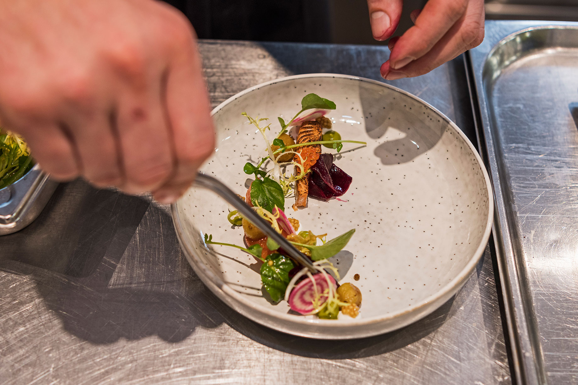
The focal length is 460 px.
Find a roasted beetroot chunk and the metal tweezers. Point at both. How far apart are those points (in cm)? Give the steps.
Roasted beetroot chunk: pixel (328, 179), depth ≈ 37.3 cm
Metal tweezers: pixel (252, 217), depth ≈ 28.3 cm
Difference in the image plane ≈ 5.9 cm
Depth difference = 37.3 - 28.3 = 9.0 cm
Straight-line distance = sqrt(difference in the image plane^2 + depth difference^2) = sqrt(5.9^2 + 9.0^2) = 10.8 cm
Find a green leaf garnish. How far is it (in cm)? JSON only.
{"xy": [328, 246], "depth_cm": 30.9}
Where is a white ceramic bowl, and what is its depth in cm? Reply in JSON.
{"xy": [382, 206], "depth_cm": 37.3}
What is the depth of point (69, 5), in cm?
19.6
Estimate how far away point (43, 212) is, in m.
0.38
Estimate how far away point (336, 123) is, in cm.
42.7
